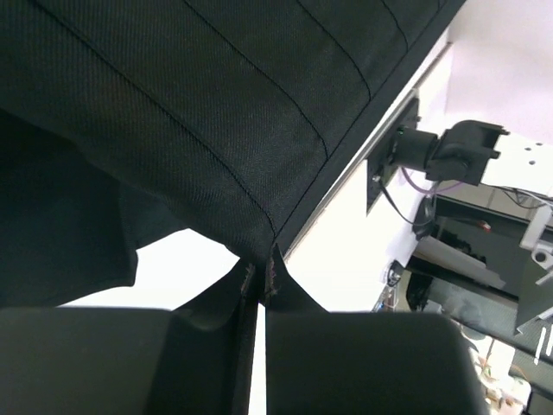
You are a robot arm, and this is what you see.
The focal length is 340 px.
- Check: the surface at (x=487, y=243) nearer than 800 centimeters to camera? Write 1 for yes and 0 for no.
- 1
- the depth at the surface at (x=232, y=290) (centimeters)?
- approx. 9.2 centimeters
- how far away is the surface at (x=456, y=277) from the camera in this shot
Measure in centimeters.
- approx. 409.5 centimeters
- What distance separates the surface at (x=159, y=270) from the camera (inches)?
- approx. 9.9 inches
